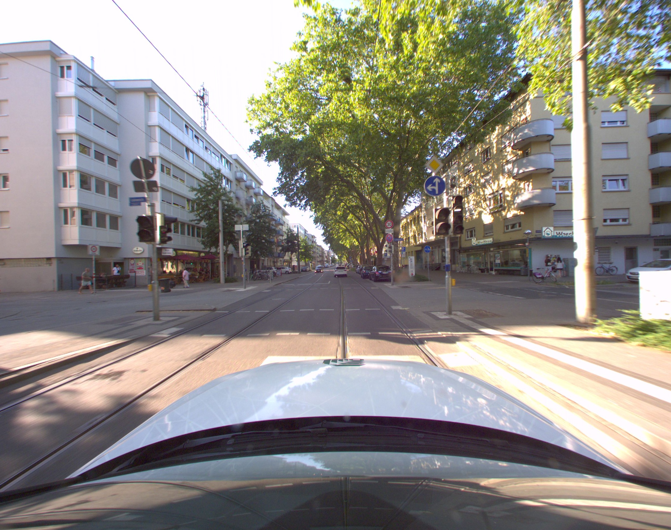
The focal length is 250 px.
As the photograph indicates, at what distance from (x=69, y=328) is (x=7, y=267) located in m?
21.0

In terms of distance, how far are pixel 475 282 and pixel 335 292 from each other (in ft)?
33.8

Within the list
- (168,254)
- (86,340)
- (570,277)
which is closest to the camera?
(86,340)

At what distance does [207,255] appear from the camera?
94.9 feet

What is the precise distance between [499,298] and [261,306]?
9460 mm

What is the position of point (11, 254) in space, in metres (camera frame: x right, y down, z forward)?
(-23.64, -0.67, 18.07)

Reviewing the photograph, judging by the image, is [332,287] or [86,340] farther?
[332,287]

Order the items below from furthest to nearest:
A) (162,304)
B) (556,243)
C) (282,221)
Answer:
1. (282,221)
2. (556,243)
3. (162,304)

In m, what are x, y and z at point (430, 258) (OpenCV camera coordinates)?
(16.33, -0.90, 45.24)

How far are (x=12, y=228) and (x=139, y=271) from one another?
7903 millimetres

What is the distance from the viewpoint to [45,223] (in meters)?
18.1

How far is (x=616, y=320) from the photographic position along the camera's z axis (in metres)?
4.53

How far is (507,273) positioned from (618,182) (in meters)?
11.0

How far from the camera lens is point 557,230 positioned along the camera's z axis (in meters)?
20.0

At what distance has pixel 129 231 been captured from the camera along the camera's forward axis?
862 inches

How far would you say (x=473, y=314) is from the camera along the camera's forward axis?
707cm

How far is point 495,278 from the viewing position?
823 inches

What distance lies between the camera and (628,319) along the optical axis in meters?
4.44

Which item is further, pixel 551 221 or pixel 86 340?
pixel 551 221

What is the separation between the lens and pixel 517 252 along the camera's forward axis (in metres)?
31.6

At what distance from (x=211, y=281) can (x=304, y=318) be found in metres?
24.4

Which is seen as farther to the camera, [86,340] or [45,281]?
[45,281]

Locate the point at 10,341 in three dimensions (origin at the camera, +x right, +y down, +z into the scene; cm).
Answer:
(-685, 161, 522)
